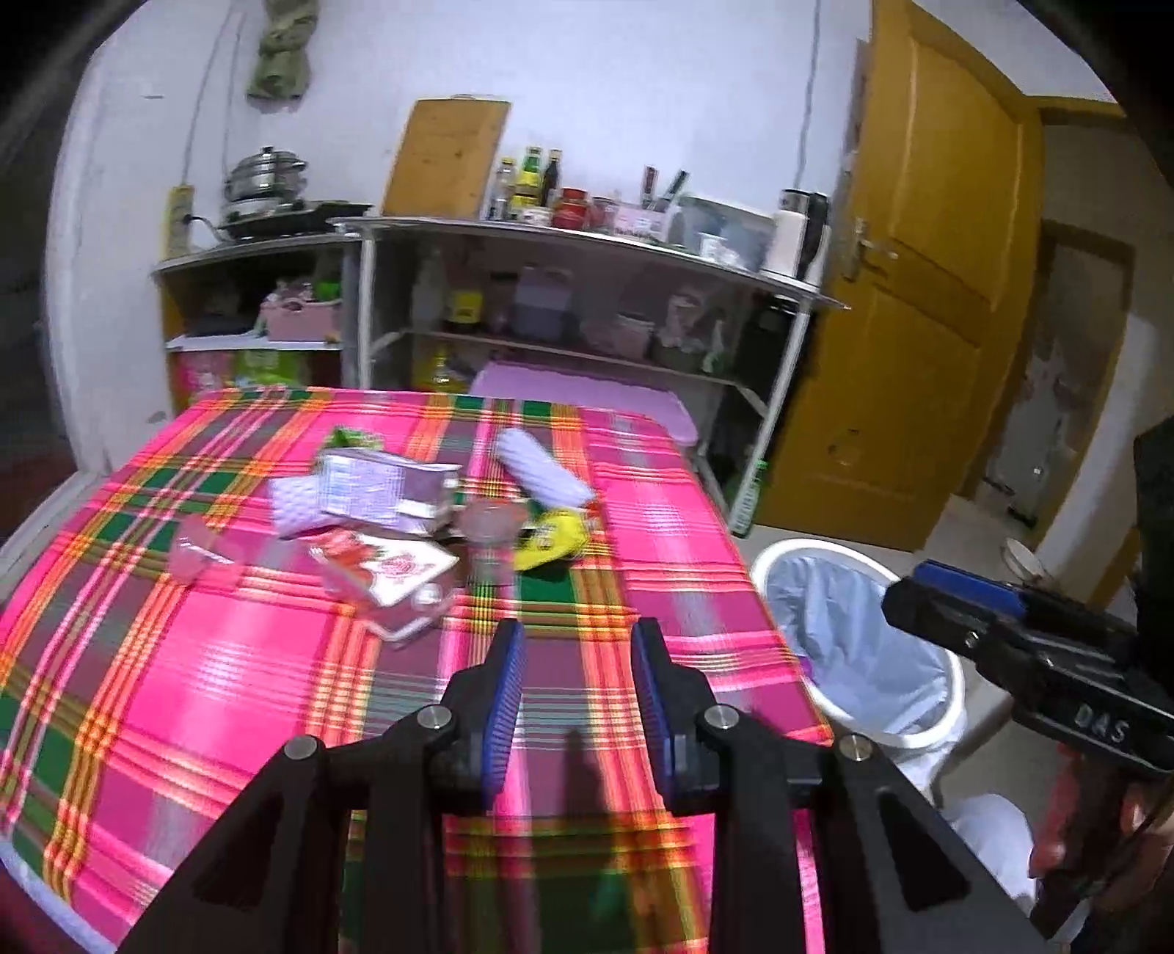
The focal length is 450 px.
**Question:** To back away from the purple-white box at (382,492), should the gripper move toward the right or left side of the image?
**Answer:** Right.

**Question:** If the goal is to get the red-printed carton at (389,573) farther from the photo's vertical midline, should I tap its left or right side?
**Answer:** Right.

